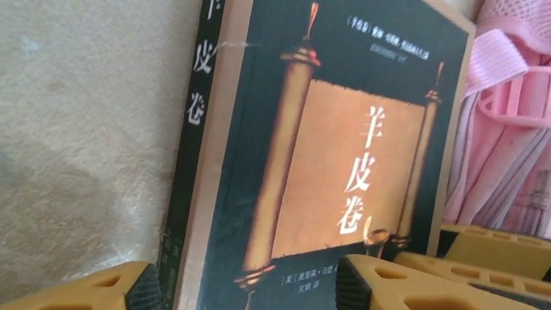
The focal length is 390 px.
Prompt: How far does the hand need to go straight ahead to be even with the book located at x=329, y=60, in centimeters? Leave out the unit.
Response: 5

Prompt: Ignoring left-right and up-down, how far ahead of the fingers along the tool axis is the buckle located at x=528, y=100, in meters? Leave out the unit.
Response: 0.13

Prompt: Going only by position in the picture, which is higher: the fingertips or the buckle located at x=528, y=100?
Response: the buckle located at x=528, y=100

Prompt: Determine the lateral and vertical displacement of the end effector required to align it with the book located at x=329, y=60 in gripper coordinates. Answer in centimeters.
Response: right: 2; up: 4

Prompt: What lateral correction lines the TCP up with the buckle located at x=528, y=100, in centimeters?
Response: right: 15

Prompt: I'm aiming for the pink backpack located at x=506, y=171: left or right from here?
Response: right

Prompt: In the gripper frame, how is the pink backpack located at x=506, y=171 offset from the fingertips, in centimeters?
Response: right: 14; down: 4; forward: 11

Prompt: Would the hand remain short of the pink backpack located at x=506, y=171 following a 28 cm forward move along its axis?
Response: no

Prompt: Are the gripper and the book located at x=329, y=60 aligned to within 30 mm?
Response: no

